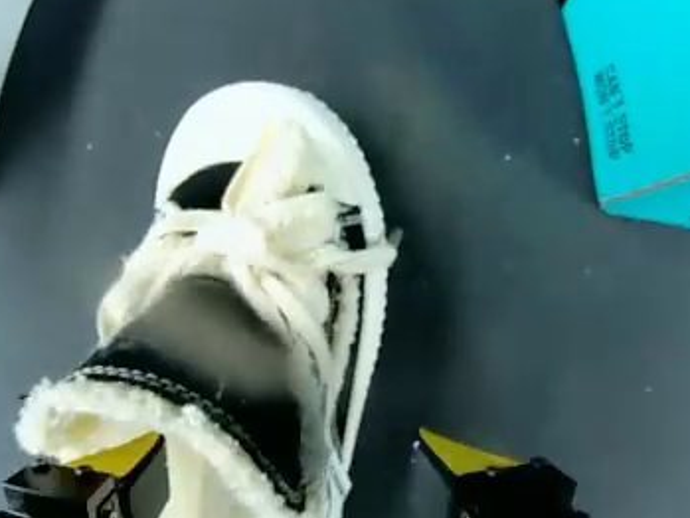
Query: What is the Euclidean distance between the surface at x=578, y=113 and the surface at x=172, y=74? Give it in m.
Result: 0.227
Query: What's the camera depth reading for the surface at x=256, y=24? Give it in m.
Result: 0.207
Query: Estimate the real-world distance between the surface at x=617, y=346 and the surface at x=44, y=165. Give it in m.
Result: 0.353
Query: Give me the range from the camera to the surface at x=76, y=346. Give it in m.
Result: 0.203
